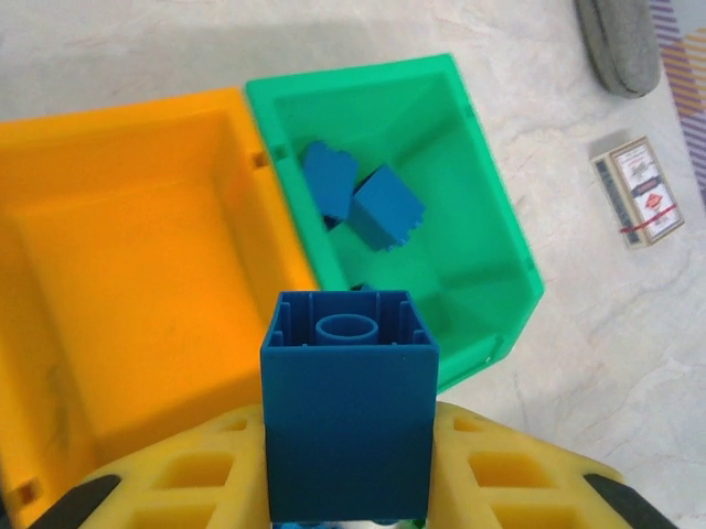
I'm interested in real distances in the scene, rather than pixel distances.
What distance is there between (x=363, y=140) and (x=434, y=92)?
0.183 ft

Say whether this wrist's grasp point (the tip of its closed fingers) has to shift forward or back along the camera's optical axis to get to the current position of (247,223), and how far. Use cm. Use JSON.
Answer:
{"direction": "forward", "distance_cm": 12.2}

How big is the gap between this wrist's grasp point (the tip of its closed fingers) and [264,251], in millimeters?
126

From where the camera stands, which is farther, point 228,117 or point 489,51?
point 489,51

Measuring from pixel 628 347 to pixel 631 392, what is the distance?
37mm

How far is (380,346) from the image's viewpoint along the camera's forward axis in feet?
0.252

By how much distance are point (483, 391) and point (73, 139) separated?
280 millimetres

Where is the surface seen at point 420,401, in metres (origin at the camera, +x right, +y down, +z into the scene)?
(0.013, 0.025, 0.078)

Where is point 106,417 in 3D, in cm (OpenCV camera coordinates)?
(-11.9, 7.5, 21.2)

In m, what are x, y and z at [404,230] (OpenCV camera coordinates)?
(0.034, -0.021, 0.260)

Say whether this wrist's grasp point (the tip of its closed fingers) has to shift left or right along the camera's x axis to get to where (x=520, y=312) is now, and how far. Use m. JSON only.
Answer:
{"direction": "right", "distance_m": 0.097}

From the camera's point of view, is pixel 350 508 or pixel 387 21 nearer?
pixel 350 508

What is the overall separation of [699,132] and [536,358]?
1.284 feet

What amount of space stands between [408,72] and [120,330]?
20.0 centimetres

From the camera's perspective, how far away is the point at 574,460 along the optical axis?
0.218 ft

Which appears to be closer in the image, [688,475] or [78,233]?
[78,233]

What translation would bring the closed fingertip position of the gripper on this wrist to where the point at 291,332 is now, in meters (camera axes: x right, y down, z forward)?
(-0.013, -0.020, 0.007)

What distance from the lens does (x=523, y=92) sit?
0.365m

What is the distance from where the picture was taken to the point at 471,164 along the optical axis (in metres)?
0.239

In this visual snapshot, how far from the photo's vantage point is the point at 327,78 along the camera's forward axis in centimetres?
20.4

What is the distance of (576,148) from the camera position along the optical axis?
1.244 feet

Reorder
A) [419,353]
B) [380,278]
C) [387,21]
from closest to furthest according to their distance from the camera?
[419,353], [380,278], [387,21]

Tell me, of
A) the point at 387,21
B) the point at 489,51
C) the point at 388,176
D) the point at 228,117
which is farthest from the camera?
the point at 489,51

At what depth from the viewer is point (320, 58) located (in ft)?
0.965

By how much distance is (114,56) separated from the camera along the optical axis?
9.59 inches

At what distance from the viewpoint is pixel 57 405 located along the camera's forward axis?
7.00 inches

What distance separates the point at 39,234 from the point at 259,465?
0.684 feet
